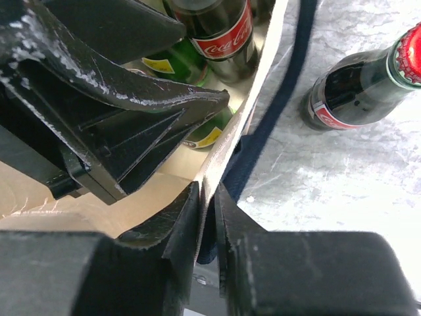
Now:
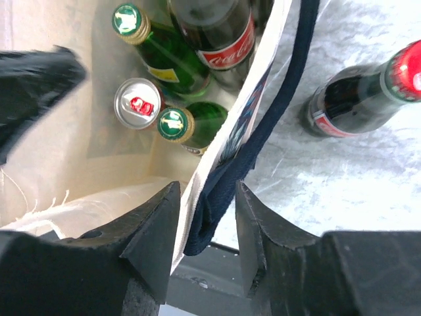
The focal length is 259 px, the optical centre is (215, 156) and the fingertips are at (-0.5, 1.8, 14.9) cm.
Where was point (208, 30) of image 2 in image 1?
[202, 15]
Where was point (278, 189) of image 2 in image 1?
[277, 184]
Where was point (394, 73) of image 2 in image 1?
[400, 56]
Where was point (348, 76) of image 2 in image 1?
[350, 64]
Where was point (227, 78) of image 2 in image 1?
[225, 70]
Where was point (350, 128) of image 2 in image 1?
[352, 119]
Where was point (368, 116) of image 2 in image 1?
[372, 106]
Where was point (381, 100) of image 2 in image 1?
[386, 87]
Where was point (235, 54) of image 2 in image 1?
[232, 43]
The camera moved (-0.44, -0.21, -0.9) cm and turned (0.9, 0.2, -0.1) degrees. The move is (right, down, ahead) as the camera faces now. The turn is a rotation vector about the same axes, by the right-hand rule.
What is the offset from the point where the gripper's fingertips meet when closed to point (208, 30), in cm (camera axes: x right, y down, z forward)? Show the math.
Same point in image 1: (202, 15)
Lens distortion: small
Corrected for the turn = (202, 15) rotated by (-0.9, -0.2, 0.1) degrees = (201, 20)
Parallax in y = 20 - 30 = -10 px
Pixels from centre = 20 - 156 = -136 px
Depth = (focal length * move down - pixels from centre * move ahead) / parallax = (259 * (-0.21) - (-136) * (-0.9)) / (-10) = (-54.39 - 122.4) / (-10) = -176.79 / (-10) = 17.7 cm
Right of the camera = (x - centre x) * depth / focal length = (208 - 215) * 17.7 / 259 = -0.5 cm
Down from the camera = (y - centre y) * depth / focal length = (30 - 156) * 17.7 / 259 = -8.6 cm
Offset = (right, down, depth) - fingertips = (-0.5, -8.6, 17.7) - (-0.5, 1.8, 14.9) = (0.0, -10.4, 2.8) cm
Between the fingers? no
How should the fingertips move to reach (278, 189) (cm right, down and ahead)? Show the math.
Same point in image 1: (277, 184)
Lens distortion: small
Corrected for the turn = (277, 184) rotated by (-0.9, -0.2, 0.1) degrees = (276, 188)
Parallax in x = 276 - 278 = -2 px, too small to triangulate
Depth by eye ≈ 37.0 cm
Right of the camera = (x - centre x) * depth / focal length = (278 - 215) * 37.0 / 259 = 9.0 cm
Down from the camera = (y - centre y) * depth / focal length = (189 - 156) * 37.0 / 259 = 4.7 cm
Offset = (right, down, depth) - fingertips = (9.0, 4.7, 37.0) - (-0.5, 1.8, 14.9) = (9.5, 2.9, 22.1) cm
Between the fingers? no
